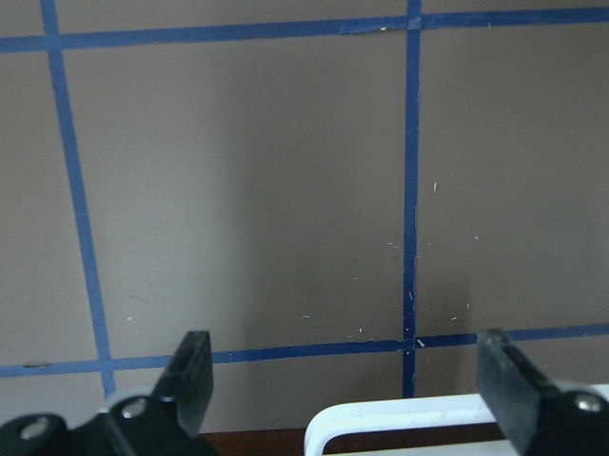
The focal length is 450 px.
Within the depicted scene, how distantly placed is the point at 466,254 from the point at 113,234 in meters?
0.263

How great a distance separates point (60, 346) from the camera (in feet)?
1.122

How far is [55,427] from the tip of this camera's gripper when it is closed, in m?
0.093

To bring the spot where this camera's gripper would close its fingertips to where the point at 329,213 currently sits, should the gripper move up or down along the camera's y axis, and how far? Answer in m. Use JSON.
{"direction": "up", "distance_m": 0.049}

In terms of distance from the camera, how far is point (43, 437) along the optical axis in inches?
3.50

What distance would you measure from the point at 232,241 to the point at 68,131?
136 millimetres

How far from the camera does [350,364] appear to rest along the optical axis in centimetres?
35.5

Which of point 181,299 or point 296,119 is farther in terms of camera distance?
point 181,299

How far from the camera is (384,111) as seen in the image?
0.313m

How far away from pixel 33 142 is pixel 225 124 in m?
0.133

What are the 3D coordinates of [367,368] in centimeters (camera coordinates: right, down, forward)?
(4.5, 11.3, 35.6)

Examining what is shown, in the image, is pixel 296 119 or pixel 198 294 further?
pixel 198 294

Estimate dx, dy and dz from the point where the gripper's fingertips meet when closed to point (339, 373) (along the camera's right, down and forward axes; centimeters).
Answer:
(1.1, 7.9, 19.7)

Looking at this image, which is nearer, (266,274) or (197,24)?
(197,24)

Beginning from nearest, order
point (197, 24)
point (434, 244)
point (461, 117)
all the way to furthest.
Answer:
1. point (197, 24)
2. point (461, 117)
3. point (434, 244)

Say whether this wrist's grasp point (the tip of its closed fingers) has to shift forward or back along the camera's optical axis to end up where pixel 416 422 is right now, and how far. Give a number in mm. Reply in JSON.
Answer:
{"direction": "forward", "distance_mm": 41}

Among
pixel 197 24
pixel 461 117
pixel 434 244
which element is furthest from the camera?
pixel 434 244

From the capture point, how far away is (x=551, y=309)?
0.352 m

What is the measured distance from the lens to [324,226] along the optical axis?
0.329 meters

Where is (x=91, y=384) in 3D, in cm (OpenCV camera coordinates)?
(-17.4, 12.4, 35.0)

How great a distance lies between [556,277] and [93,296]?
0.355 meters

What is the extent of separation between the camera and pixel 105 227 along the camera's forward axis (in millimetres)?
323

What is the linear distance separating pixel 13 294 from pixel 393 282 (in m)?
0.286

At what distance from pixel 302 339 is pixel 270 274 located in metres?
0.059

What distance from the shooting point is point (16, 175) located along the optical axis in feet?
1.024

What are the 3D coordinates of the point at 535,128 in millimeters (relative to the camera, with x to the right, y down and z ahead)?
(161, -71, 320)

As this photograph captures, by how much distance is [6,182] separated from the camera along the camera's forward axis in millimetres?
313
